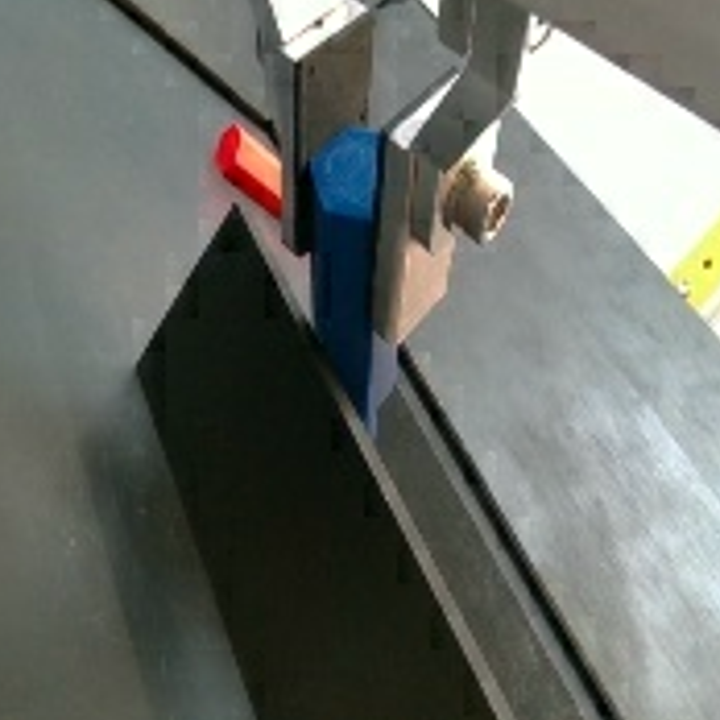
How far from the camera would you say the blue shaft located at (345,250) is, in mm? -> 142
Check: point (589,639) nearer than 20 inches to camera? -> Yes.
